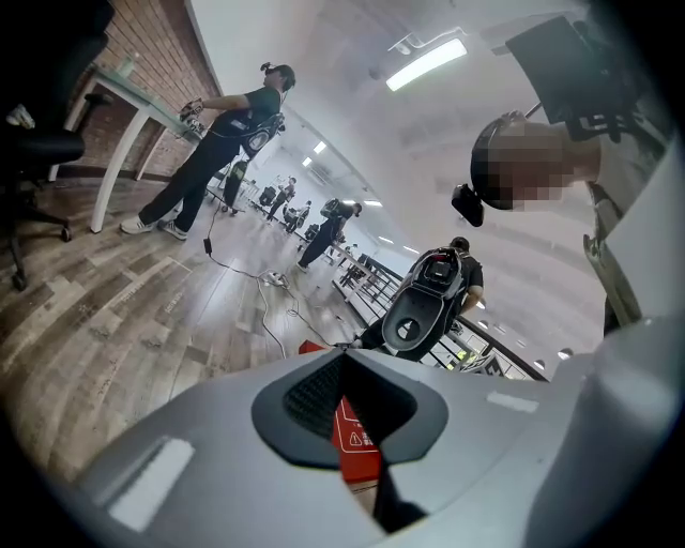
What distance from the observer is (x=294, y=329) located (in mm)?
1231

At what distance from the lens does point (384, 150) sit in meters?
2.846

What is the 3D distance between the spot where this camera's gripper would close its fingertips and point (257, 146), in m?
1.355

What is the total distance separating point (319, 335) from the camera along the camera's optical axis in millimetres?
1397

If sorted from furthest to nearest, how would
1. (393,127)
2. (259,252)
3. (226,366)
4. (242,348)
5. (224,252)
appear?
(393,127) → (259,252) → (224,252) → (242,348) → (226,366)

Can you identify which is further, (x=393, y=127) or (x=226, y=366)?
(x=393, y=127)

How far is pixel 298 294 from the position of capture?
6.135 feet

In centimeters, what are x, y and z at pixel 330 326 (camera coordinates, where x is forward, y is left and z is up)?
(171.4, 11.7, -60.5)

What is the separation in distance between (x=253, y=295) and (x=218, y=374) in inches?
29.86

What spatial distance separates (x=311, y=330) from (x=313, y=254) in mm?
1863

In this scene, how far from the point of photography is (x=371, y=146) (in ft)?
8.970

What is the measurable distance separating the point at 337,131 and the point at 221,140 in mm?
2516

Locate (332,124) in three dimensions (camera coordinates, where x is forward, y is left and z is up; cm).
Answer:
(232.4, 15.4, 267.1)

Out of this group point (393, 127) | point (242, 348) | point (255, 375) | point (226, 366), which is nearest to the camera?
point (255, 375)

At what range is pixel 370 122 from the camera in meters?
2.459

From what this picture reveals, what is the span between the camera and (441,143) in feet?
7.207

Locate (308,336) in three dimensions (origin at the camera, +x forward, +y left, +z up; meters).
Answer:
(1.266, 0.265, -0.535)

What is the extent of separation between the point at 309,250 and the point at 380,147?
2.592 m

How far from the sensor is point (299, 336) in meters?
1.181

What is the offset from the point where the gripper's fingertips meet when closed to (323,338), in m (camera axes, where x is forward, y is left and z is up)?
(1.283, 0.163, -0.552)

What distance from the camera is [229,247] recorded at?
158.7 centimetres

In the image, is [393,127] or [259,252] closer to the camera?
[259,252]

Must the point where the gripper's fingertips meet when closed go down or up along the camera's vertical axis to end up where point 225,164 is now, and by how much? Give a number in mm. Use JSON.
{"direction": "up", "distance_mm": 831}

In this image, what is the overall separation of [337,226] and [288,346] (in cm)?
234.1

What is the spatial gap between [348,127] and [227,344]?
3601mm

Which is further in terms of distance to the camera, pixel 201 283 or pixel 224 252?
pixel 224 252

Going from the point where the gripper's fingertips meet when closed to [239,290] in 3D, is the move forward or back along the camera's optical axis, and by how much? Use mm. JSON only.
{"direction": "forward", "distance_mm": 1016}
